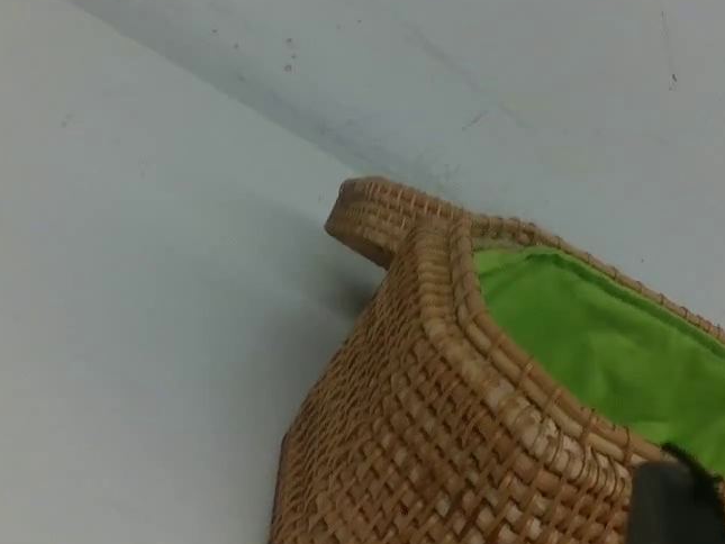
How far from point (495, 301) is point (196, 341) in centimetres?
14.8

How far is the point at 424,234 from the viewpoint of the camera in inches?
14.85

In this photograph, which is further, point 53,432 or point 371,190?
point 371,190

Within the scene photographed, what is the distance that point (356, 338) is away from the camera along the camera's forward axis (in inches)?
15.92

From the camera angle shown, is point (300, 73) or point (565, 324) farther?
point (300, 73)

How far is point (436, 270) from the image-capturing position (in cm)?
35.2

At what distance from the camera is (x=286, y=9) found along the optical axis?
2.420 ft

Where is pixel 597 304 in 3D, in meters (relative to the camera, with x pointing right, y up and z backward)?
(0.101, -0.014, -0.435)

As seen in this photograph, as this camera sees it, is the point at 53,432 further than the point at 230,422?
No

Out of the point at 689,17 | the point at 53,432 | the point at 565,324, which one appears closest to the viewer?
the point at 53,432

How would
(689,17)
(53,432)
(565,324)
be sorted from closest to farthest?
(53,432)
(565,324)
(689,17)

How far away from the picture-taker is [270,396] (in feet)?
1.562

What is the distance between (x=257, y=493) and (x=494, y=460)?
13.8cm

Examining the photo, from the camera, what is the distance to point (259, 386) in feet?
1.571

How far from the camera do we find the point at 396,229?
1.568 feet

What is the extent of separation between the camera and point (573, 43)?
2.361 ft

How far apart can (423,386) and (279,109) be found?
1.588 feet

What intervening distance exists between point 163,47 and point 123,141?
0.156 meters

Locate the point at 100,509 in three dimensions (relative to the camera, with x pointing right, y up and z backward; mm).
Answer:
(-91, -83, -356)

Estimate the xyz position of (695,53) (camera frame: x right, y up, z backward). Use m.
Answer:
(0.234, 0.154, -0.710)

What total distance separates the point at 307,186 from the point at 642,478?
0.643m

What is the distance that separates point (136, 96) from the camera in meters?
0.707

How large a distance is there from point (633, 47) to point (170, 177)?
1.104 ft
